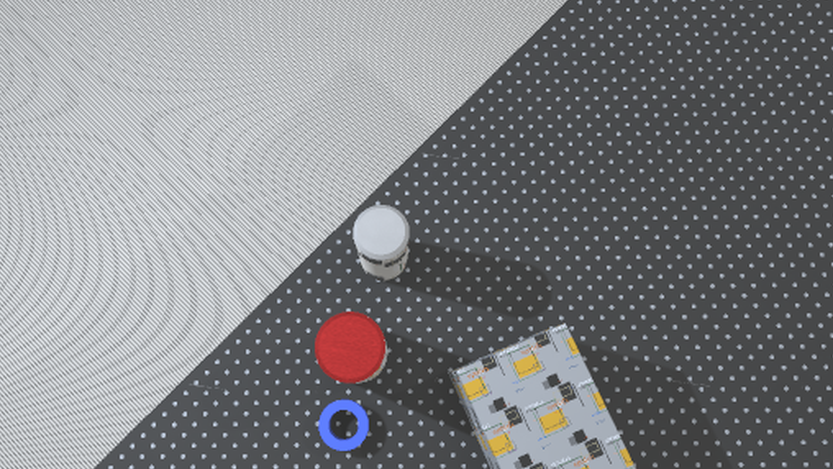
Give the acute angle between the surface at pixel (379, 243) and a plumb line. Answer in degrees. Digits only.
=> 90
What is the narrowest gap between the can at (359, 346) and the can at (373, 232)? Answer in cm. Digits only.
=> 5.1
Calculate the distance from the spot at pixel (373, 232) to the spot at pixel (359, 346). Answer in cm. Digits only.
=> 10.7
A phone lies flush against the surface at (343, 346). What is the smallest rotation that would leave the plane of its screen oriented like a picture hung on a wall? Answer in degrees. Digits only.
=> 90
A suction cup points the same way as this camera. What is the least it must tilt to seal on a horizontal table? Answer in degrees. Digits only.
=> 13
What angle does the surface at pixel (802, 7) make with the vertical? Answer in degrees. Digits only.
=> 90
